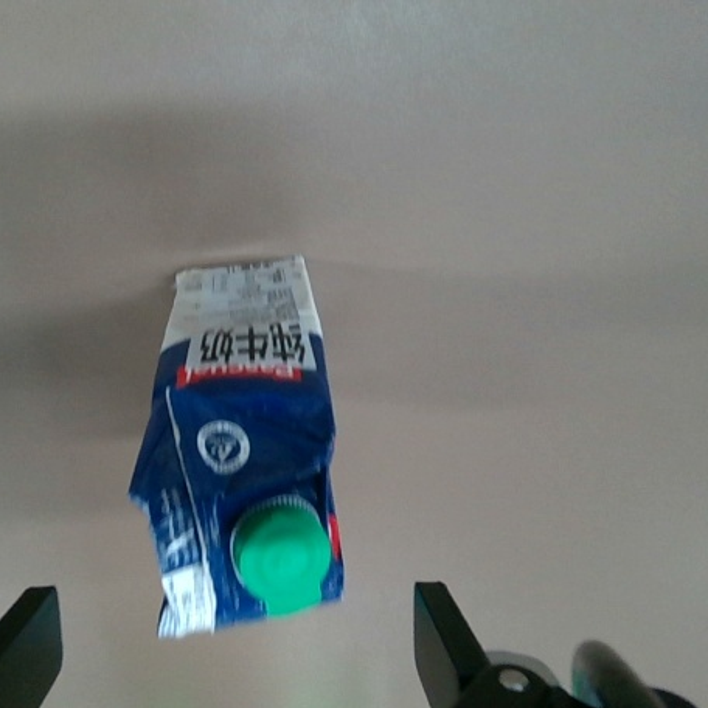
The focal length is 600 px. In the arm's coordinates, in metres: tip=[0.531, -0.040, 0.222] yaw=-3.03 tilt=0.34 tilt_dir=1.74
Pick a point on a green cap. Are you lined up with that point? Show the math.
Green cap: at (280, 558)
Going straight down, the gripper lands at: (238, 541)
Offset right in the image ≈ 0.012 m
Offset up in the image ≈ -0.006 m
Image right, in the arm's axes = (cos(yaw), sin(yaw)) = (cos(-3.03), sin(-3.03)) = (-0.994, -0.111)
Image up, in the arm's axes = (-sin(yaw), cos(yaw)) = (0.111, -0.994)
Move = offset right · image right + offset up · image up = 0.012 · (-0.994, -0.111) + (-0.006) · (0.111, -0.994) = (-0.013, 0.005) m
Goal = tip + move = (0.531, -0.040) + (-0.013, 0.005) = (0.518, -0.035) m
Distance to move = √((-0.013)² + 0.005²) = 0.014 m
Lined up (within 0.02 m)? 0.014 < 0.02, so yes
